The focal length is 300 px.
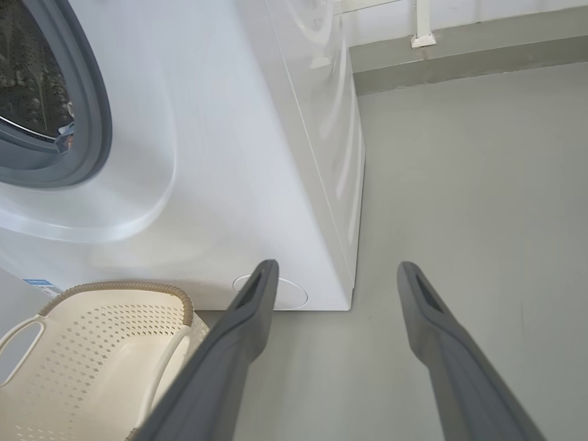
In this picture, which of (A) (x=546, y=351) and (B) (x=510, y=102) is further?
(B) (x=510, y=102)

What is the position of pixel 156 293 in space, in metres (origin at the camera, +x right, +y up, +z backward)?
(-0.190, -0.103, -0.441)

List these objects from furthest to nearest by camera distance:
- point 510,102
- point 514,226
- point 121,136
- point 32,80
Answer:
point 510,102, point 32,80, point 514,226, point 121,136

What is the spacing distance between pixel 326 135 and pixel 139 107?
0.606 ft

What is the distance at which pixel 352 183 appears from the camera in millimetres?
486

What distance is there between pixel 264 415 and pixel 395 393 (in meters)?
0.17

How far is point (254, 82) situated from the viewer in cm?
19.9

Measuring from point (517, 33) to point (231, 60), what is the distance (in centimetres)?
92.2

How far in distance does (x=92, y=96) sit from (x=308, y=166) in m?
0.18

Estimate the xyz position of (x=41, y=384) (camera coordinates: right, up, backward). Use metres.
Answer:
(-0.361, -0.236, -0.452)

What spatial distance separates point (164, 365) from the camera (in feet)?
1.06

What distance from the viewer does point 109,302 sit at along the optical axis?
49.3cm

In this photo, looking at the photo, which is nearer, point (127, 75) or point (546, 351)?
point (127, 75)

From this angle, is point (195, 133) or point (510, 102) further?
point (510, 102)

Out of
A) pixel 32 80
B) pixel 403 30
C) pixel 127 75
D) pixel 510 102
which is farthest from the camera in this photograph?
pixel 403 30

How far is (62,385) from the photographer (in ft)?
1.55

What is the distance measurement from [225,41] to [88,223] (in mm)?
328

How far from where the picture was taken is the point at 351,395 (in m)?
0.37

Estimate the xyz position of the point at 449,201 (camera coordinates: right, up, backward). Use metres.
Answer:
(0.285, 0.033, -0.517)

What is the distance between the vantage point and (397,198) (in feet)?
1.86

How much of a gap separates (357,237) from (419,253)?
0.10 m

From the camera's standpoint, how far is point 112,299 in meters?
0.49

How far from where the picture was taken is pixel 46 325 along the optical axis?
47.2 centimetres
